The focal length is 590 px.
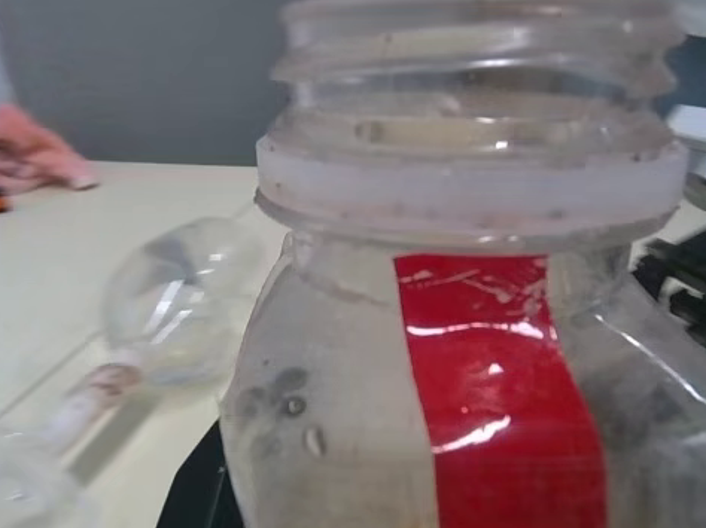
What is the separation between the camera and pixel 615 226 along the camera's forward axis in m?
0.059

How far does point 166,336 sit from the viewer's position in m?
0.299

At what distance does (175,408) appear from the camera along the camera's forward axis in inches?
11.36

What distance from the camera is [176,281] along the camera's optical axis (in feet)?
1.049

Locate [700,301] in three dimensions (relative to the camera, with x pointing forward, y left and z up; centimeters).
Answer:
(25.7, -15.5, -1.6)

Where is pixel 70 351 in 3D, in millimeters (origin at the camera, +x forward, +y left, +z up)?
(340, 161, -50)

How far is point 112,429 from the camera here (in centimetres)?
27.8

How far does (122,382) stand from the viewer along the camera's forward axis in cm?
26.4

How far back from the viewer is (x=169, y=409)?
0.944 feet

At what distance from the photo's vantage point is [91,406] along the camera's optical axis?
0.247 m

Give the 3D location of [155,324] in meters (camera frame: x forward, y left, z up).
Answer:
(0.300, 0.099, -0.031)

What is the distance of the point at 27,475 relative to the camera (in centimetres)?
24.9

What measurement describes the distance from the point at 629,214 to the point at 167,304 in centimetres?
28.1
